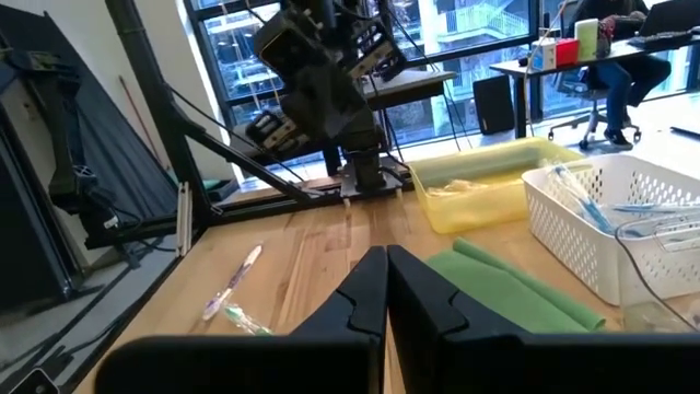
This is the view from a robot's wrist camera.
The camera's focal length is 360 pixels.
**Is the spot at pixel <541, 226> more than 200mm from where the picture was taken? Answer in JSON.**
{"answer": true}

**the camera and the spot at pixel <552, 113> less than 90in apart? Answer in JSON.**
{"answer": false}

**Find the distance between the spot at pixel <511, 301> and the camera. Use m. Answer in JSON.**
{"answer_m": 0.37}

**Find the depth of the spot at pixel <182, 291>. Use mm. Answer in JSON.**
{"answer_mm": 541}

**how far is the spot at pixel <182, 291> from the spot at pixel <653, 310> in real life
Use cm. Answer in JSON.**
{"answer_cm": 58}

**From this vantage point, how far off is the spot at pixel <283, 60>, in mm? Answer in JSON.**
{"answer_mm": 351}

